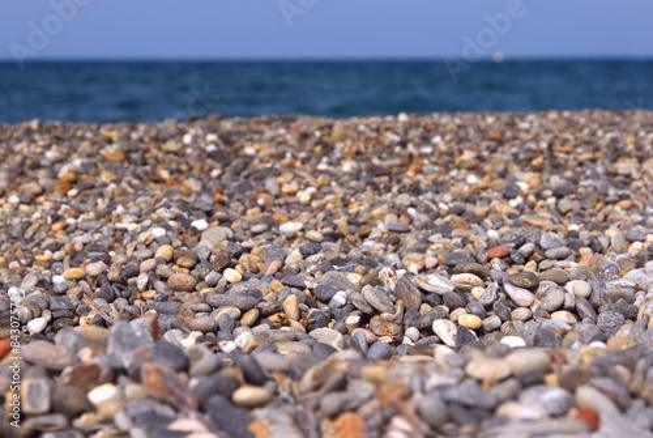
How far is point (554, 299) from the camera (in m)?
2.557
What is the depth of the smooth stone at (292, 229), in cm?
363.7
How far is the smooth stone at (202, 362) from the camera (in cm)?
161.8
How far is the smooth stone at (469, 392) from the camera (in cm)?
141.7
